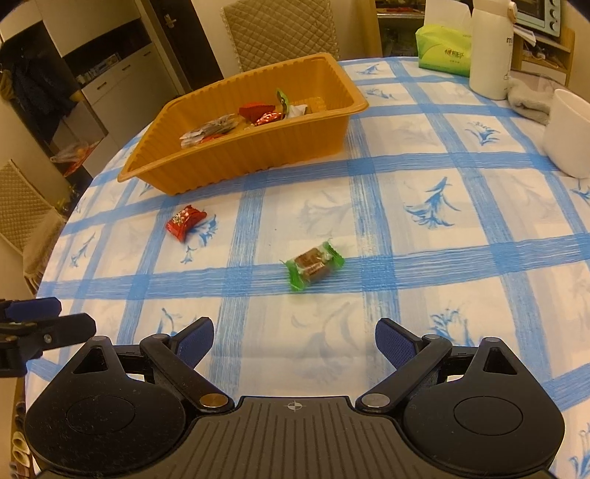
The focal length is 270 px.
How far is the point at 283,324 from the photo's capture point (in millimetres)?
195

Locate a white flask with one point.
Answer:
(490, 48)

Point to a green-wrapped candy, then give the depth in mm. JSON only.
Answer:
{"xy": [314, 265], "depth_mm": 199}

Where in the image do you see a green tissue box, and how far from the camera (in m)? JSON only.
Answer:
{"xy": [444, 49], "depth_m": 0.329}

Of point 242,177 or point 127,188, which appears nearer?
point 242,177

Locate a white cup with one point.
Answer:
(569, 132)

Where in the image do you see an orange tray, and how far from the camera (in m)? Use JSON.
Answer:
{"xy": [257, 154], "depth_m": 0.271}

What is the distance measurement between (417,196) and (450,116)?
0.172 meters

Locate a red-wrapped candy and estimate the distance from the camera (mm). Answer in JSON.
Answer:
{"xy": [185, 222], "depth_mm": 262}

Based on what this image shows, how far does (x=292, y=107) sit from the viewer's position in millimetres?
316

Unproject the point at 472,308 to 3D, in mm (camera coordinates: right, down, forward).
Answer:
(126, 38, 163)

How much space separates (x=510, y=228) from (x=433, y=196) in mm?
79

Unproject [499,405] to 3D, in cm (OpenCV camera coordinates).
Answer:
(4.9, 3.6, 4.5)

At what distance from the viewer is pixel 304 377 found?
16.9cm

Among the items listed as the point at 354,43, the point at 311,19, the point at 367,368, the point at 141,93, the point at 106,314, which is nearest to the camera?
the point at 367,368

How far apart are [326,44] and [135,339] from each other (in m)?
1.168

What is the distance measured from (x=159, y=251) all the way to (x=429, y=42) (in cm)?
54.0

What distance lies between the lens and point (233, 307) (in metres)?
0.212

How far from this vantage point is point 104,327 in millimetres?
232

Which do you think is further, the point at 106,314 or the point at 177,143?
the point at 177,143

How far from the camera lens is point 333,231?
0.751ft

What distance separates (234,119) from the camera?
1.279 ft

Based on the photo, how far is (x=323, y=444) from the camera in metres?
0.044
